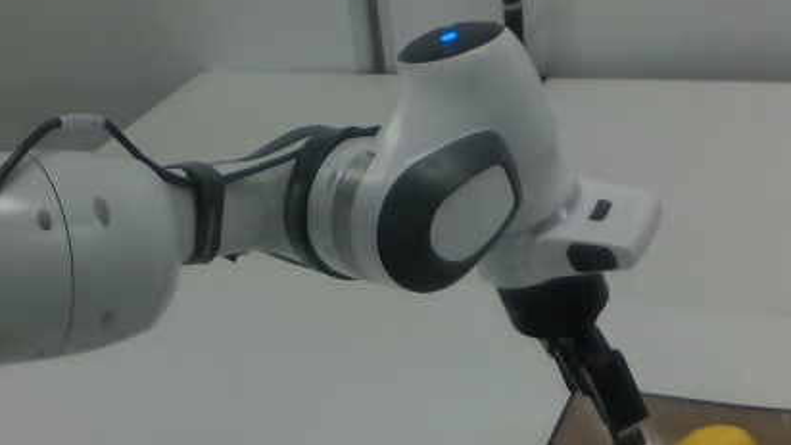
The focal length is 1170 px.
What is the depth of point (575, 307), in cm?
82.1
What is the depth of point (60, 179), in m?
0.575
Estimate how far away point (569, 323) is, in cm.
82.7
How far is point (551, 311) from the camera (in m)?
0.822
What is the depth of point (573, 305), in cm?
82.0
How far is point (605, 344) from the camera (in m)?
0.858
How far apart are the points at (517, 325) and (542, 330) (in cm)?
2.1
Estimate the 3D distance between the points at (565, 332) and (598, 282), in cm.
4.2
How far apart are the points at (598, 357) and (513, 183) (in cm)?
16.3
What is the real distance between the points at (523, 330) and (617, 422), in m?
0.093
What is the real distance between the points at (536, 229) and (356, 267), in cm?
12.9
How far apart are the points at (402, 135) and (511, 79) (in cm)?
8.0
